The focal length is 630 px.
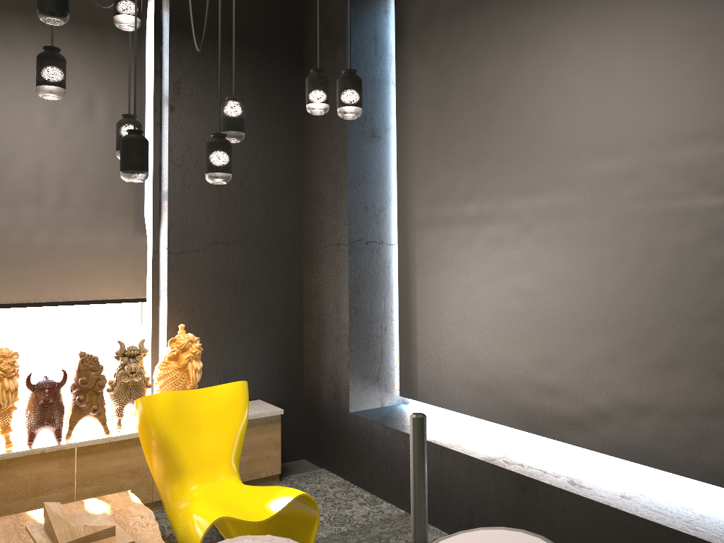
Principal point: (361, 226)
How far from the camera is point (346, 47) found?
4.64 meters

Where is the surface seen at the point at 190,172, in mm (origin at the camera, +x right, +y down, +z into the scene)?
(-1269, -395, 4629)

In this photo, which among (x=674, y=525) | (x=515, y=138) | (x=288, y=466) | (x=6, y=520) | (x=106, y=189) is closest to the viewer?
(x=674, y=525)

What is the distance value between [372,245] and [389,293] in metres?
0.39

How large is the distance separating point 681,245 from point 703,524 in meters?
1.20

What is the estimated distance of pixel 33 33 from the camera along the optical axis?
14.1 ft

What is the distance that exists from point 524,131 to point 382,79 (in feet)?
4.76

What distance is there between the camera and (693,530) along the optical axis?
250cm

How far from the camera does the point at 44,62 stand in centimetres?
280

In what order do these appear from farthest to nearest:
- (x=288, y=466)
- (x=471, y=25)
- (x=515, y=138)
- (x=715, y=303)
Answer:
1. (x=288, y=466)
2. (x=471, y=25)
3. (x=515, y=138)
4. (x=715, y=303)

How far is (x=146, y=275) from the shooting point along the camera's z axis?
15.2 ft

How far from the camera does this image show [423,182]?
4533 millimetres

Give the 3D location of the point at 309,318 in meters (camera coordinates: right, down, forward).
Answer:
(-0.42, 0.74, 5.01)

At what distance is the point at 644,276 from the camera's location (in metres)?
3.10

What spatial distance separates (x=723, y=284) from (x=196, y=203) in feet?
11.2

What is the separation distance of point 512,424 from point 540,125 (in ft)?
5.91

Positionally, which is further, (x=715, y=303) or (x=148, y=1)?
(x=148, y=1)

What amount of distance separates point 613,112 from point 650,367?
130 centimetres

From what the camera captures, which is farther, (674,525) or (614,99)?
(614,99)

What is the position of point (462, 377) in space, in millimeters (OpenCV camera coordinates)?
(666, 1005, 4161)

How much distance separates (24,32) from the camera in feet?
14.0

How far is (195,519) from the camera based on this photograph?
2914 millimetres

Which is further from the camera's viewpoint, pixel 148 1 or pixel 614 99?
pixel 148 1
